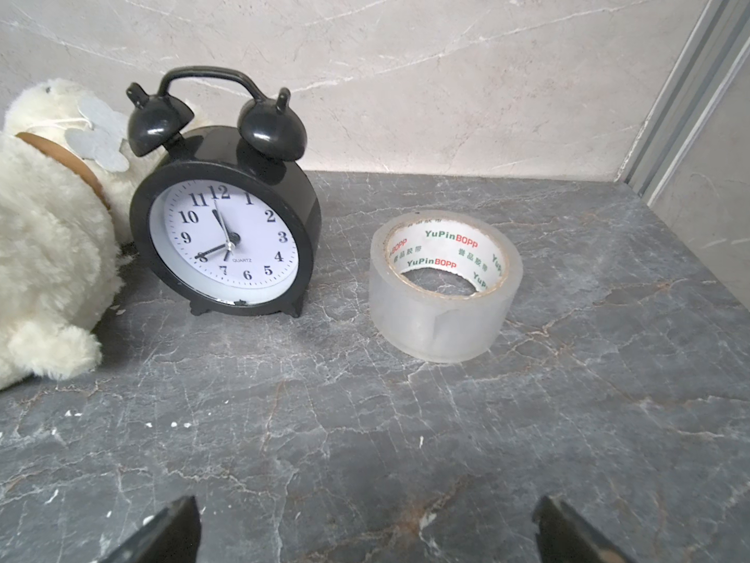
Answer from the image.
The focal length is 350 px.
forward reach from the jaw tips to the white plush toy located at (8, 236)	4 inches.
wrist-cam fingertip alignment to the white plush toy located at (8, 236)	7 inches left, then 2 inches up.
